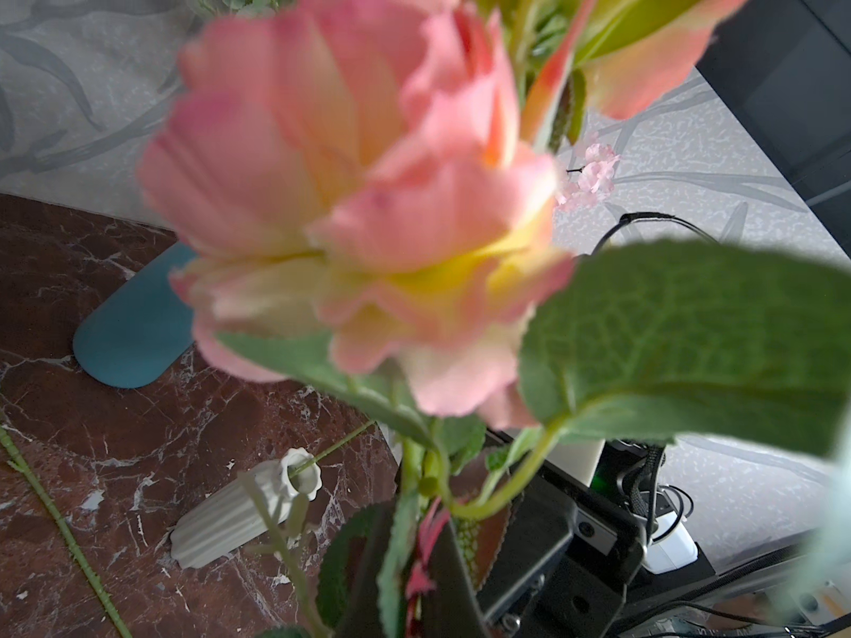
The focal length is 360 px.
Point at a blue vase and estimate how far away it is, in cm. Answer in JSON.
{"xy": [130, 340], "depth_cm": 39.2}
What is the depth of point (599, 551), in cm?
14.2
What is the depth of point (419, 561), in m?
0.070
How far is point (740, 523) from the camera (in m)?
0.689
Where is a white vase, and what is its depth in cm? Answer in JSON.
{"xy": [222, 523], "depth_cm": 36.7}
